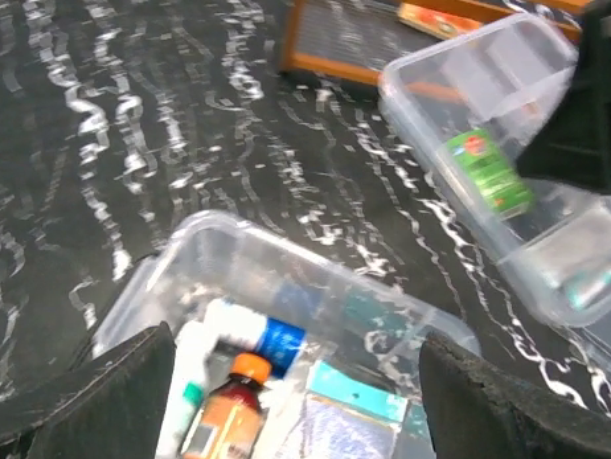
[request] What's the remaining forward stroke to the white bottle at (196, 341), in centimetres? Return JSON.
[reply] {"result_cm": 13.4}
